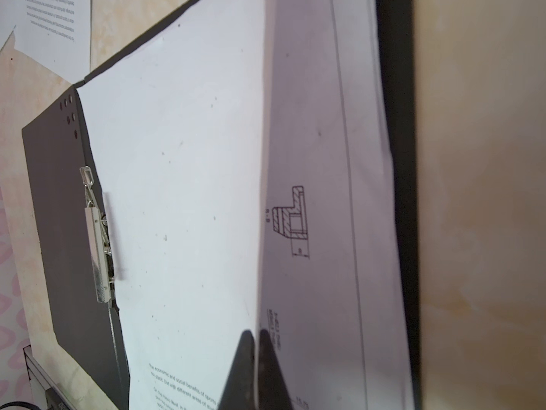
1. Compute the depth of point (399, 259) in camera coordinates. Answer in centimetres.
Around 9.0 cm.
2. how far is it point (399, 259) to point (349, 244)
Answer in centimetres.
Around 1.6 cm.
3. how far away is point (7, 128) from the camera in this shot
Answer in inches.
It's about 15.6 in away.
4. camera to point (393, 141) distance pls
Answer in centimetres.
It's 8.6 cm away.
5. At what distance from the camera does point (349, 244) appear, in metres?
Approximately 0.097 m.
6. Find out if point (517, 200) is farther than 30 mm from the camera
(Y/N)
Y
